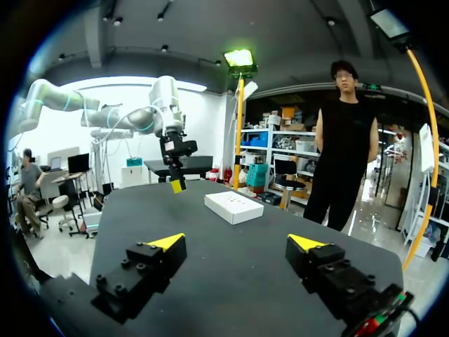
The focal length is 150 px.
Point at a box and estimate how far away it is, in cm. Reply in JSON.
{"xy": [233, 206], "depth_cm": 51.3}
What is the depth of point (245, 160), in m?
3.390
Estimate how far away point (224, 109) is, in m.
3.619
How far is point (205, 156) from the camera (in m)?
1.676
